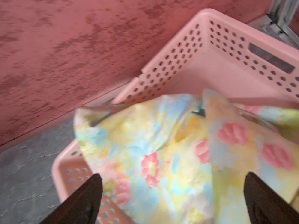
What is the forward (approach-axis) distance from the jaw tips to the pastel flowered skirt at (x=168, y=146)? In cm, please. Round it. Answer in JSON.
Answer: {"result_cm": 10}
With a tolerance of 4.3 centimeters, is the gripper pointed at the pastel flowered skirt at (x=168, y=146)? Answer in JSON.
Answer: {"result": false}
